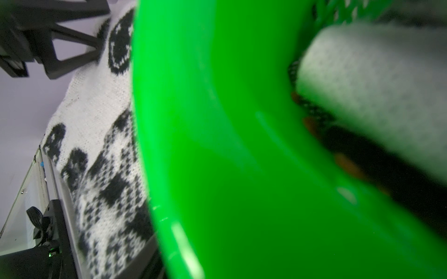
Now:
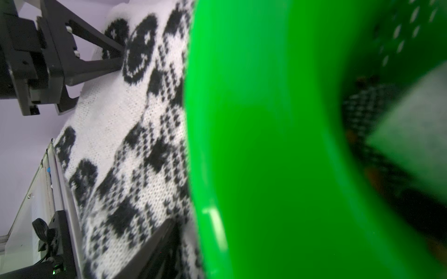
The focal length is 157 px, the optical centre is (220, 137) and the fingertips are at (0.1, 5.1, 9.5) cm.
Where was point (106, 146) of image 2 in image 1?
[95, 133]
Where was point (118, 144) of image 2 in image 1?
[107, 129]
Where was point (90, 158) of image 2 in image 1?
[80, 146]
